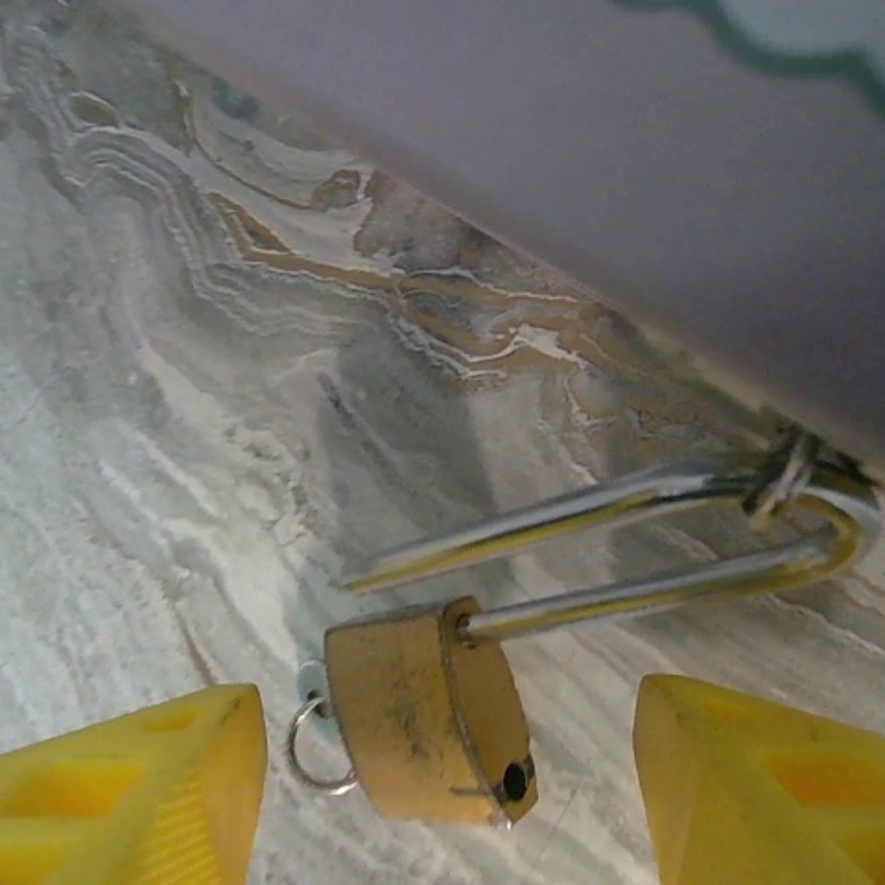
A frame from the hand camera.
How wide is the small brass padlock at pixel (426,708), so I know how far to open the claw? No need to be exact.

Around 3 centimetres.

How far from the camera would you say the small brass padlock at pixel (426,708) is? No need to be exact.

Around 10 centimetres.

